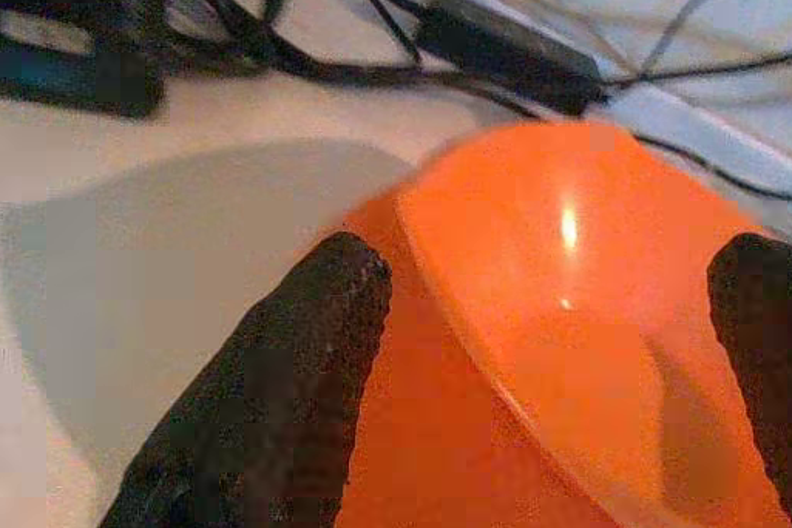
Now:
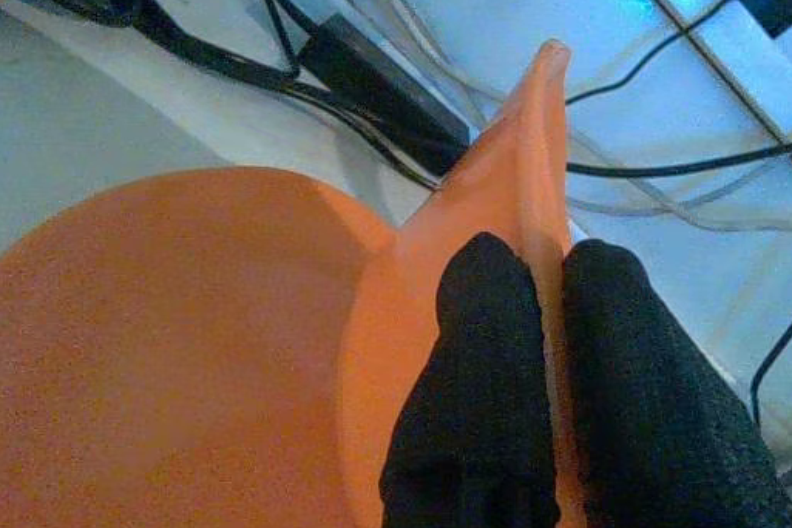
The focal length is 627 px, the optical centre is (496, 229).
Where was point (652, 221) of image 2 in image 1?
out of view
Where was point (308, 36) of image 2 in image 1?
[418, 19]
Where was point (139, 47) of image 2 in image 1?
[285, 87]
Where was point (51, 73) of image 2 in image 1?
[229, 140]
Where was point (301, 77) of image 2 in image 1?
[426, 63]
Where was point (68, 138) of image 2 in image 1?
[262, 196]
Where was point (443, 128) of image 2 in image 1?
[574, 69]
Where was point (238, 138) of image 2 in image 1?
[393, 144]
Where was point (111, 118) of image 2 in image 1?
[287, 164]
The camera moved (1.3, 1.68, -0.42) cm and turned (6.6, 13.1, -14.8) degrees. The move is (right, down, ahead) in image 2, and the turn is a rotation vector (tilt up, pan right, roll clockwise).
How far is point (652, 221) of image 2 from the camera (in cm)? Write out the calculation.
Match in image 1: out of view, so can't triangulate
Estimated depth ≈ 52.9 cm
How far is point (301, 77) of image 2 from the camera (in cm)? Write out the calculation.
Match in image 1: (426, 63)
Lens distortion: small
With the camera's turn undone = (426, 63) rotated by (-6.6, -13.1, 14.8) degrees = (317, 101)
Parallax in y = 101 - 77 = 24 px
Pixels from centre = 101 - 229 = -128 px
Depth = (focal length × move down - pixels from centre × move ahead) / parallax = (627 × 1.68 - (-128) × (-0.42)) / 24 = (1053.36 - 53.76) / 24 = 999.6 / 24 = 41.6 cm
